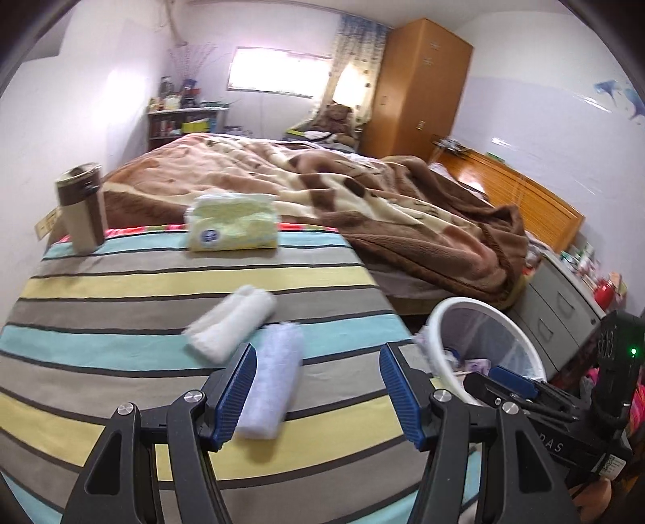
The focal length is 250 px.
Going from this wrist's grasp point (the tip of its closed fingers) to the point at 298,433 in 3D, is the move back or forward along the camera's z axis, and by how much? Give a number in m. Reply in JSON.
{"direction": "forward", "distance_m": 0.045}

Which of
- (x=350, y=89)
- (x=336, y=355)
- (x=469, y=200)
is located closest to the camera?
(x=336, y=355)

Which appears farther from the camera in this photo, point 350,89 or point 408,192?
point 350,89

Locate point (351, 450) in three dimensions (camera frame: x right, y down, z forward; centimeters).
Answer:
(2.6, 13.9, 17.0)

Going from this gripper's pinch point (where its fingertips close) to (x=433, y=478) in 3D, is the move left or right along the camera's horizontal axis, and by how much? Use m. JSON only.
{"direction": "right", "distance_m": 0.028}

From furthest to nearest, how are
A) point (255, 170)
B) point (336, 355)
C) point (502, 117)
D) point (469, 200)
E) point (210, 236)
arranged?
point (502, 117) → point (469, 200) → point (255, 170) → point (210, 236) → point (336, 355)

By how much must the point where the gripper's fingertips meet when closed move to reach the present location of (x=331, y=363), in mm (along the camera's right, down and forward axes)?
(11, 45, 106)

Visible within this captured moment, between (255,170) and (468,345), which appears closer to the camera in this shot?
(468,345)

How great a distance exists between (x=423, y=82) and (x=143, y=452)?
7.613ft

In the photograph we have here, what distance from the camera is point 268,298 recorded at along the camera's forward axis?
0.264m

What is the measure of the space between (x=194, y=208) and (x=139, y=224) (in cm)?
22.3

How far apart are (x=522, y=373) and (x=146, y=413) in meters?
0.487

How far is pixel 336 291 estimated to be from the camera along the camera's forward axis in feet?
1.067

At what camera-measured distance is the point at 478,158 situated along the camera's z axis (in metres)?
1.360

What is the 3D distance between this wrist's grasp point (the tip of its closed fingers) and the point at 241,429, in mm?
94

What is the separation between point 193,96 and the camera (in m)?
1.671

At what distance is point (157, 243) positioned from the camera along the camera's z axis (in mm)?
320

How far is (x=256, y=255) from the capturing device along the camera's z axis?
0.348 m

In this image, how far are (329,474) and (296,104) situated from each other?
9.072 feet

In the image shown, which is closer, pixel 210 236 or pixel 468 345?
pixel 210 236

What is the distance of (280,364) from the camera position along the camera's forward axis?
195 mm

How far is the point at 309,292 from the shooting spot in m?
0.311

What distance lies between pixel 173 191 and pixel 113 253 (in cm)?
32.5

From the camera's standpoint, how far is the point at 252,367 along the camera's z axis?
112mm

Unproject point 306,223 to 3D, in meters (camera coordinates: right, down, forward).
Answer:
(-0.033, -0.139, 0.567)

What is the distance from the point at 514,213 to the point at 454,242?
1.319 feet

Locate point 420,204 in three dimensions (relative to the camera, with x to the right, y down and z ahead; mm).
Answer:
(391, -307, 882)
